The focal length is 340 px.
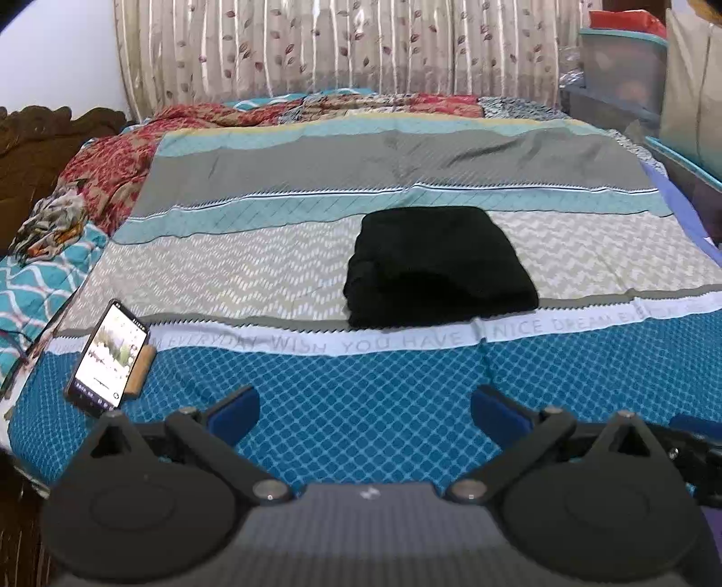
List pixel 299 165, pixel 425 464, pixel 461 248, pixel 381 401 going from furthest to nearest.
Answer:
pixel 299 165 > pixel 461 248 > pixel 381 401 > pixel 425 464

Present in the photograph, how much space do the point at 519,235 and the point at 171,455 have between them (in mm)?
536

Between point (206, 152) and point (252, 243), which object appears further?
point (206, 152)

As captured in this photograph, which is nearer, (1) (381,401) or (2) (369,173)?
(1) (381,401)

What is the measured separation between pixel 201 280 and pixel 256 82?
1052mm

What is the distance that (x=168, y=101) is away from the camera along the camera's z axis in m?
1.042

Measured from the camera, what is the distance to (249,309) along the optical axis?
40.5 centimetres

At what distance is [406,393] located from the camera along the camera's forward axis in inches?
11.77

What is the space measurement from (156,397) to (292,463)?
180 millimetres

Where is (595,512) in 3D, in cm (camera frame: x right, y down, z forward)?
(4.2, 3.8, 4.4)

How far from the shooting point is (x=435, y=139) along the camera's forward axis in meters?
0.683

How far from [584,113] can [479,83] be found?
43.0cm

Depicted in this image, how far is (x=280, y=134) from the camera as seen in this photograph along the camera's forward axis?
73.4cm

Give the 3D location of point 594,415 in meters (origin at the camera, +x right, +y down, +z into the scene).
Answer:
(0.205, 0.096, 0.248)

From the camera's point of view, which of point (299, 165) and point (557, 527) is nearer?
point (557, 527)

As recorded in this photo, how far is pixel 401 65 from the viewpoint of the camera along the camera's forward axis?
1.029 metres

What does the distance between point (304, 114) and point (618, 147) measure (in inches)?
36.13

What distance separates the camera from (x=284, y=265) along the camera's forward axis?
0.480 m

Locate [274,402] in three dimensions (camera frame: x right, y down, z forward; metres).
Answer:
(-0.091, 0.087, 0.305)

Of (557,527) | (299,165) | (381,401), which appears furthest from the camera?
(299,165)

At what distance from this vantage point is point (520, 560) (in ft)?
0.126

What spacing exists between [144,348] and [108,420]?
0.353 metres

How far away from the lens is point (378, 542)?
1.80 inches
